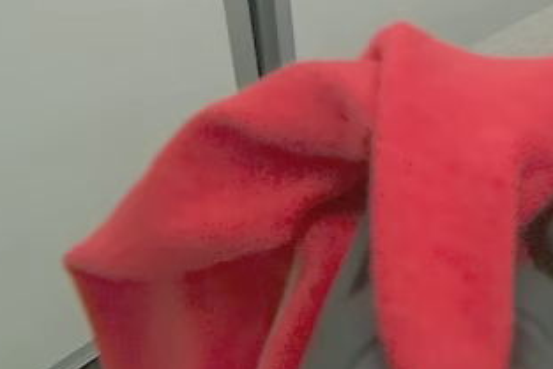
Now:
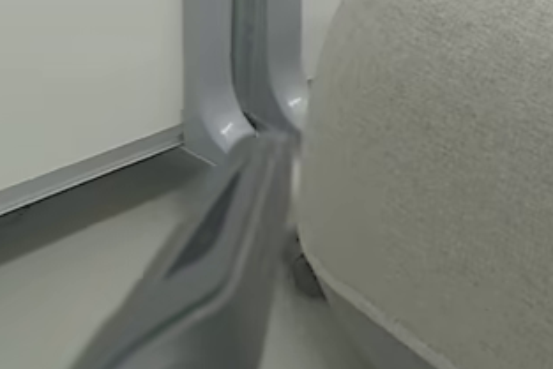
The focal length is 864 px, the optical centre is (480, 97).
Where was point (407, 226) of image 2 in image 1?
out of view
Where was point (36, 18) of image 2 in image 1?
[110, 200]
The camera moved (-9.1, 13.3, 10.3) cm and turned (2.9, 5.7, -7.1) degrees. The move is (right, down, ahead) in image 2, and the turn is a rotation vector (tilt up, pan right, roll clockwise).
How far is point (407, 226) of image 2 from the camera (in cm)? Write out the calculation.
In image 1: out of view, so can't triangulate
Depth: about 45.8 cm
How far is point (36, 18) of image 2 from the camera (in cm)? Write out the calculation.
In image 1: (110, 200)
Lens distortion: small
Without the rotation = (110, 200) rotated by (-2.9, -5.7, 7.1) degrees = (-13, 196)
Disparity in y = 196 - 18 = 178 px
Pixels from centre = 196 - 97 = 99 px
Depth = (focal length * move down - pixels from centre * move ahead) / disparity = (864 * 13.3 - 99 * 10.3) / 178 = (11491.2 - 1019.7) / 178 = 10471.5 / 178 = 58.8 cm
